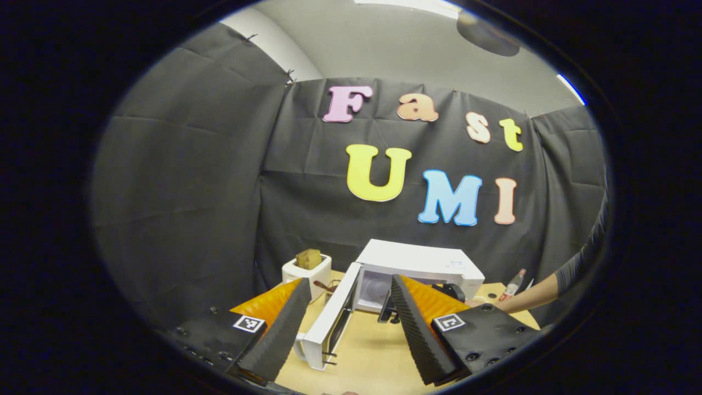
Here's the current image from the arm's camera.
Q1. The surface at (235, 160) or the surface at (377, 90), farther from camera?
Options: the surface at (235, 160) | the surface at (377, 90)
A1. the surface at (377, 90)

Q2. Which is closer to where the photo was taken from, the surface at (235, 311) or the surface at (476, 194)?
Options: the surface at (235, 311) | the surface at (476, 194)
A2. the surface at (235, 311)

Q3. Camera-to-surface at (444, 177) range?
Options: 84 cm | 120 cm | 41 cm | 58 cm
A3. 84 cm

